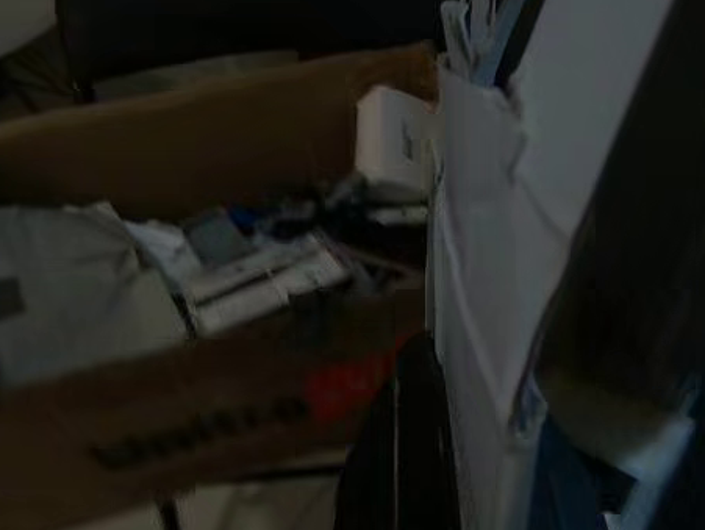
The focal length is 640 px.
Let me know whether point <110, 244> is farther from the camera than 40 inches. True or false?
false
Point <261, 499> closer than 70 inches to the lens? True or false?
true
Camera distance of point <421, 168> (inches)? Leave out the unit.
21.8
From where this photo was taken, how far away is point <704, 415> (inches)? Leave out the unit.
33.9
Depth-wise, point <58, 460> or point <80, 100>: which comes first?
point <58, 460>
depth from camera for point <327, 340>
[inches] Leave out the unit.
14.8
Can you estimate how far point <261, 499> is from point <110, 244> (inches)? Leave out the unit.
19.3
